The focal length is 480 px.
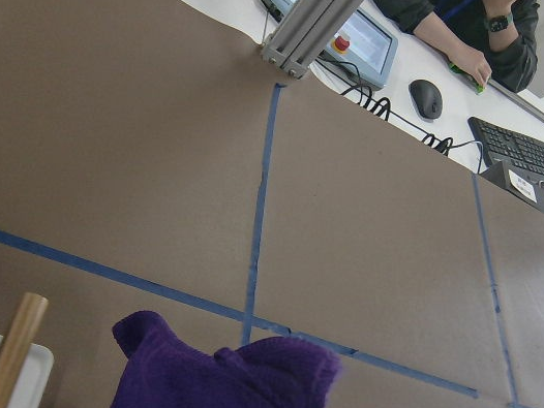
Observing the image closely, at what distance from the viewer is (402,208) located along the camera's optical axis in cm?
68.7

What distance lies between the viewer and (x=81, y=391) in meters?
0.36

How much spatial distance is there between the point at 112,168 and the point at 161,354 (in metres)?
0.22

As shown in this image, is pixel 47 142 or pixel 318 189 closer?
pixel 47 142

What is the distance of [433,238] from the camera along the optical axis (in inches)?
27.26

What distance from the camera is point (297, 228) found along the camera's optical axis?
557 mm

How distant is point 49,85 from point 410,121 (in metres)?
0.76

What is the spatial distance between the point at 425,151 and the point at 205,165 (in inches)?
16.76

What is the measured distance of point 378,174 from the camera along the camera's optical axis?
69.4 cm

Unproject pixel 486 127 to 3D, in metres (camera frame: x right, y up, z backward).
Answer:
(0.530, 0.189, -1.188)

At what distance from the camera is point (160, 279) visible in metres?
0.44

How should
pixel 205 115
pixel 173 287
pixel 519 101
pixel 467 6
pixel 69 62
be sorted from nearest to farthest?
pixel 173 287 → pixel 69 62 → pixel 205 115 → pixel 467 6 → pixel 519 101

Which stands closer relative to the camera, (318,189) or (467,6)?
(318,189)

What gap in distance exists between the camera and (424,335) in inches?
23.04

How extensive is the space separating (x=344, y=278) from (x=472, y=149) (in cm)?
70.8

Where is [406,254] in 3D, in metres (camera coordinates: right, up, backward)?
(0.181, -0.068, -0.641)

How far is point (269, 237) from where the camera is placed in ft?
1.73

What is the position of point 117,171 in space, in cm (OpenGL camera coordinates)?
(-14.9, 3.1, -46.6)

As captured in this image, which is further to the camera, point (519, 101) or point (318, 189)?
point (519, 101)

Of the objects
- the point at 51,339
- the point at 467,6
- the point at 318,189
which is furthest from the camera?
the point at 467,6

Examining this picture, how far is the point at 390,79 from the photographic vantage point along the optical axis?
42.05 inches

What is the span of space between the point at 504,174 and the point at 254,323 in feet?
2.48

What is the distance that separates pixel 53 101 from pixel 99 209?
0.392 feet
